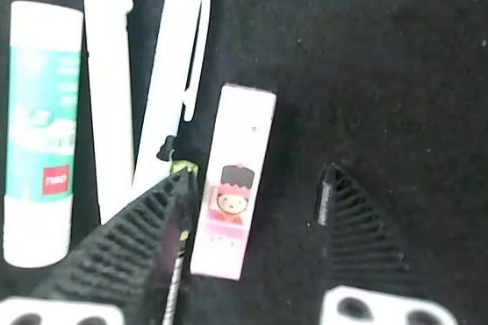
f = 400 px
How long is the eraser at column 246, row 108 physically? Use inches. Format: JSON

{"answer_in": 2.4}

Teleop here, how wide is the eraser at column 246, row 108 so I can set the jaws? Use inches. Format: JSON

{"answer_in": 0.6}

